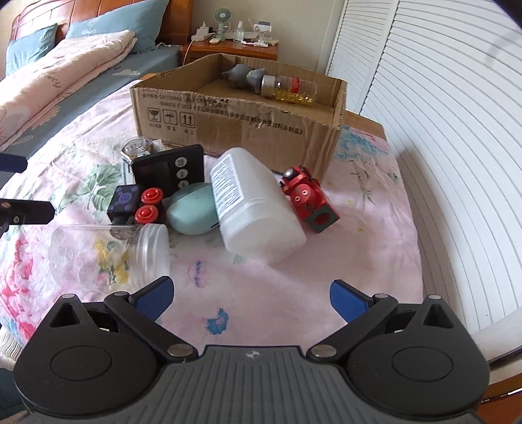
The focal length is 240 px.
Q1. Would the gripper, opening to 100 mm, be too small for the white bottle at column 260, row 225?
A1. No

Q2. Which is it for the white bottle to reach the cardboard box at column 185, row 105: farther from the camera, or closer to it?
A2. farther

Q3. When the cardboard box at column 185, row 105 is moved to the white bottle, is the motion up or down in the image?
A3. down

